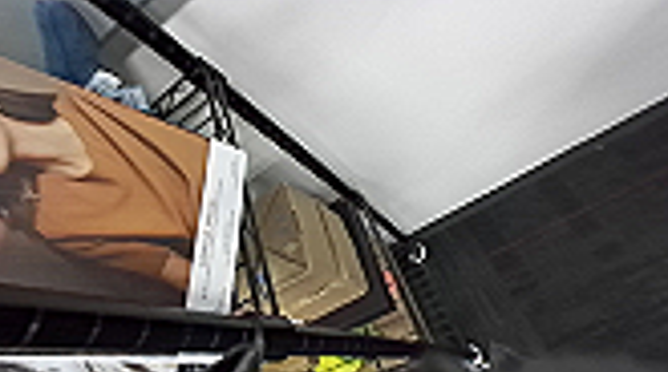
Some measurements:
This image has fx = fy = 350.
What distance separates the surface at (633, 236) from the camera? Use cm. 99.0 centimeters.
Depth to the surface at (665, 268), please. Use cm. 93.2 centimeters.
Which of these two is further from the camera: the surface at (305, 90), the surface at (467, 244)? The surface at (467, 244).
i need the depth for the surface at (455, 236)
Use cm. 122.2 centimeters.
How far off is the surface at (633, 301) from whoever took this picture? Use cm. 93.7 centimeters.
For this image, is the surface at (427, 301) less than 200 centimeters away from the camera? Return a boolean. True
